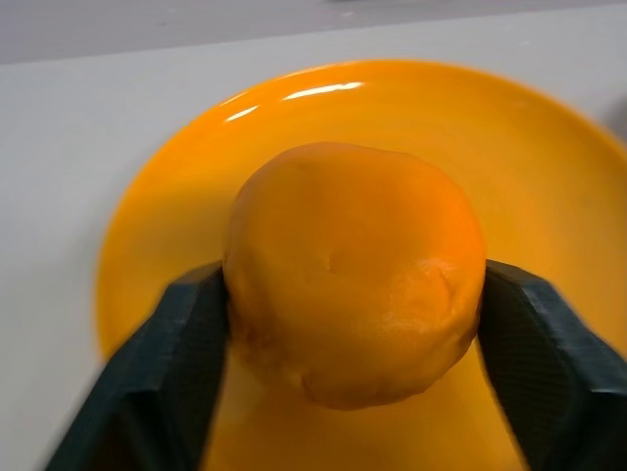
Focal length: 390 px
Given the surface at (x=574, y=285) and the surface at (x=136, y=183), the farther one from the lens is the surface at (x=136, y=183).
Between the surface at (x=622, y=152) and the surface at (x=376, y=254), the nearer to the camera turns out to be the surface at (x=376, y=254).
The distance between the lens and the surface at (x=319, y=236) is 7.9 cm.
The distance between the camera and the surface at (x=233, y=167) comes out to 18.4 cm.
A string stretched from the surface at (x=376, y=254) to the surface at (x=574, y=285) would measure 9.2 cm.
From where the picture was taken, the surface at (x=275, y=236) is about 8.0 cm away.
